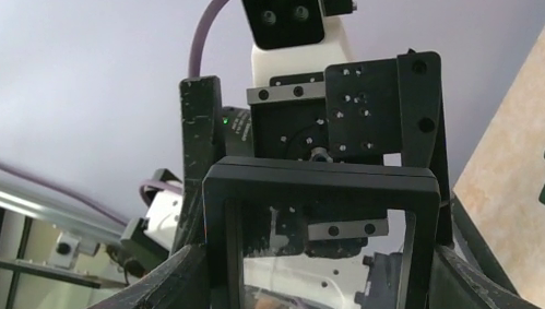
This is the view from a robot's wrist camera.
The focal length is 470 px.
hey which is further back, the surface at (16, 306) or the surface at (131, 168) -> surface at (16, 306)
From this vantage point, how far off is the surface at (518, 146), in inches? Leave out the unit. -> 23.9
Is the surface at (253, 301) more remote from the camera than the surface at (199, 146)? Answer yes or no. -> No.
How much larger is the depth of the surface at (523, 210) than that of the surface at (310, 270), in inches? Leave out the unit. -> 15.3
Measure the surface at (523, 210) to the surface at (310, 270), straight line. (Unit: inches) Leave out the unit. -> 19.2
